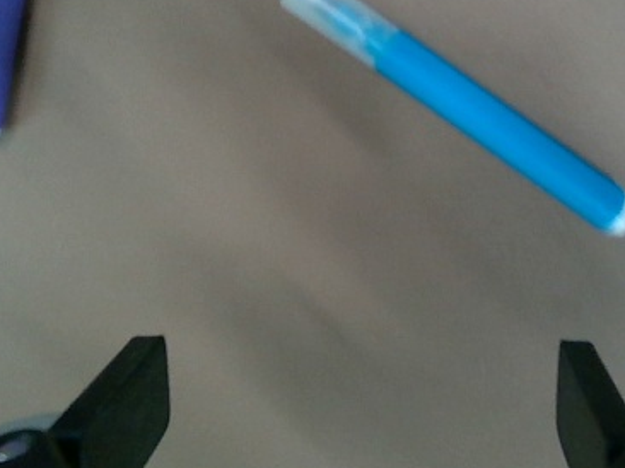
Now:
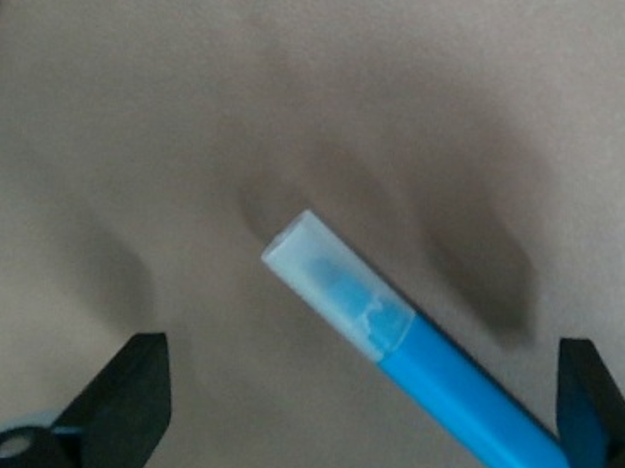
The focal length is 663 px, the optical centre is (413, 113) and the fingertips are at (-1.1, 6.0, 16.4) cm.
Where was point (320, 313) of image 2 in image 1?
[328, 36]
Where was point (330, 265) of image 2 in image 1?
[328, 0]
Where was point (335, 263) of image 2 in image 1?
out of view
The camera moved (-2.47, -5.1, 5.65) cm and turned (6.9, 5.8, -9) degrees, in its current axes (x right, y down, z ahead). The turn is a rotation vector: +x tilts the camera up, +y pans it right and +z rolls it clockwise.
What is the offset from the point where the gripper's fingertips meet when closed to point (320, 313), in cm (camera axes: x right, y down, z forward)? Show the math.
Same point in image 1: (328, 36)
Lens distortion: small
Without the rotation = (328, 36) rotated by (-6.9, -5.8, 9) degrees = (267, 98)
Parallax in y = 98 - 313 = -215 px
Pixels from centre = 98 - 113 = -15 px
Depth = (focal length * move down - pixels from centre * move ahead) / parallax = (663 * (-5.1) - (-15) * 5.65) / (-215) = (-3381.3 - (-84.75)) / (-215) = -3296.55 / (-215) = 15.3 cm
Right of the camera = (x - centre x) * depth / focal length = (320 - 413) * 15.3 / 663 = -2.1 cm
Down from the camera = (y - centre y) * depth / focal length = (313 - 113) * 15.3 / 663 = 4.6 cm
Offset = (right, down, depth) - fingertips = (-2.1, 4.6, 15.3) - (-1.1, 6.0, 16.4) = (-1.0, -1.4, -1.1) cm
Between the fingers? maybe
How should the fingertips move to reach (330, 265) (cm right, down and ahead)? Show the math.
Same point in image 1: (328, 0)
Lens distortion: small
Without the rotation = (328, 0) rotated by (-6.9, -5.8, 9) degrees = (273, 62)
Parallax in y = 62 - 265 = -203 px
Pixels from centre = 62 - 113 = -51 px
Depth = (focal length * move down - pixels from centre * move ahead) / parallax = (663 * (-5.1) - (-51) * 5.65) / (-203) = (-3381.3 - (-288.15)) / (-203) = -3093.15 / (-203) = 15.2 cm
Right of the camera = (x - centre x) * depth / focal length = (330 - 413) * 15.2 / 663 = -1.9 cm
Down from the camera = (y - centre y) * depth / focal length = (265 - 113) * 15.2 / 663 = 3.5 cm
Offset = (right, down, depth) - fingertips = (-1.9, 3.5, 15.2) - (-1.1, 6.0, 16.4) = (-0.8, -2.5, -1.2) cm
Between the fingers? no
